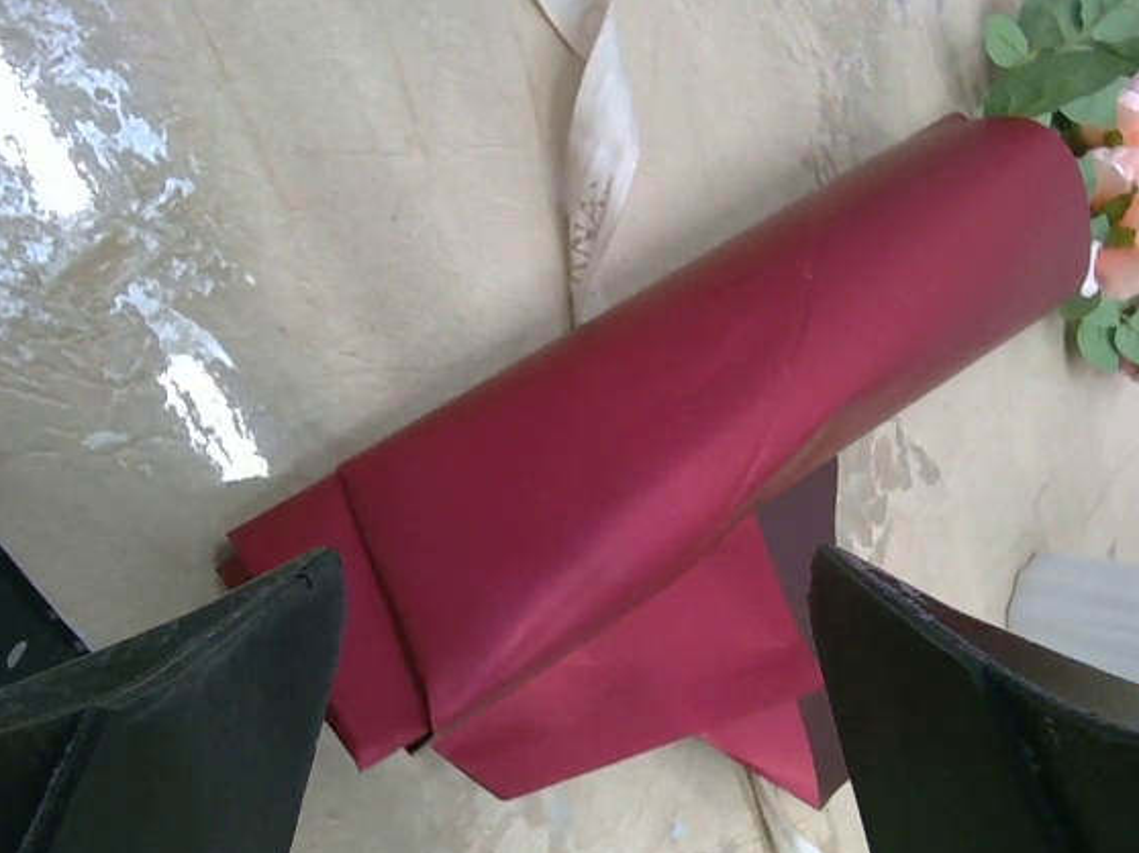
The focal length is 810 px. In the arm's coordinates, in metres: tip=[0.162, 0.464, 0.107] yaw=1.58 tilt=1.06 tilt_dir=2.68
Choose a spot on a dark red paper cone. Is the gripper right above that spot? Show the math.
Dark red paper cone: pixel (556, 517)
Spot straight below the gripper: (448, 547)
Offset right in the image: about 0.025 m
Offset up in the image: about 0.007 m
Image right, in the arm's axes = (cos(yaw), sin(yaw)) = (cos(1.58), sin(1.58)) = (-0.009, 1.000)
Image up, in the arm's axes = (-sin(yaw), cos(yaw)) = (-1.000, -0.009)
Move = offset right * image right + offset up * image up = 0.025 * (-0.009, 1.000) + 0.007 * (-1.000, -0.009) = (-0.007, 0.025) m
Goal = tip + move = (0.162, 0.464) + (-0.007, 0.025) = (0.155, 0.489) m
Length of the move = sqrt((-0.007)^2 + 0.025^2) = 0.026 m
Lined up (within 0.02 m)? 0.026 >= 0.02, so no
